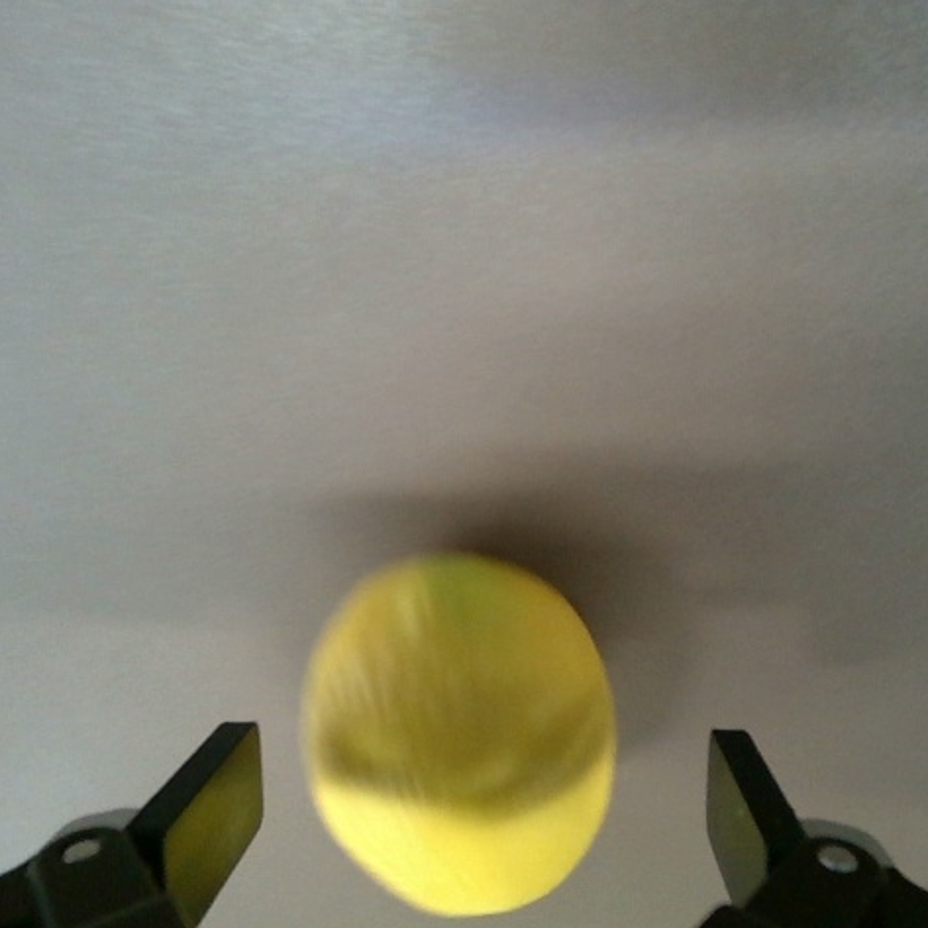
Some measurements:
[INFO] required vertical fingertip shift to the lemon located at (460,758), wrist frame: up by 1.7cm
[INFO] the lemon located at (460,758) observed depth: 13.1cm
